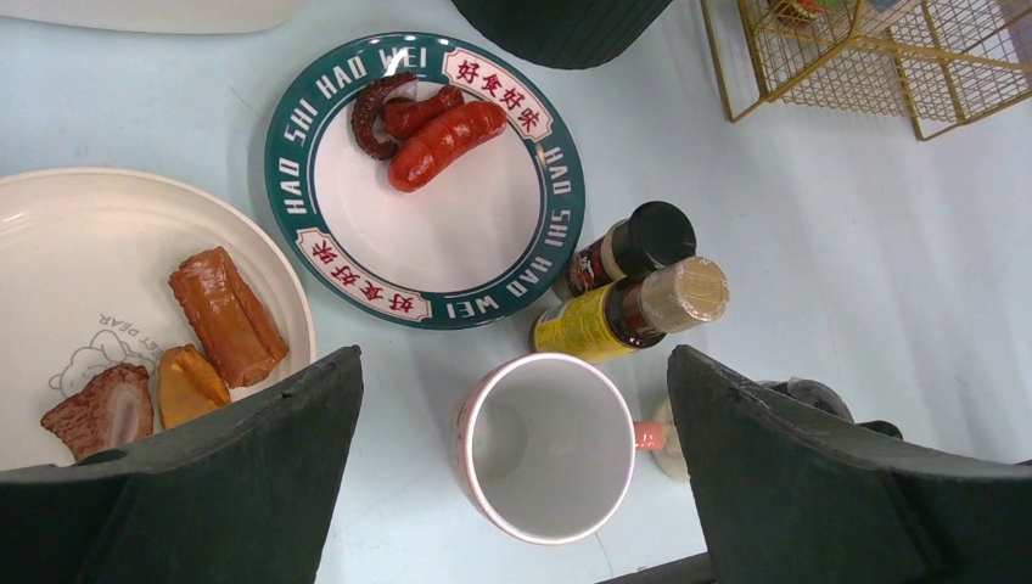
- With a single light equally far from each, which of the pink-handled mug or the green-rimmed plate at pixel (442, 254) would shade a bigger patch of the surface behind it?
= the green-rimmed plate
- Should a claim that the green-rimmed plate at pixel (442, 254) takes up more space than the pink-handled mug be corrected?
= no
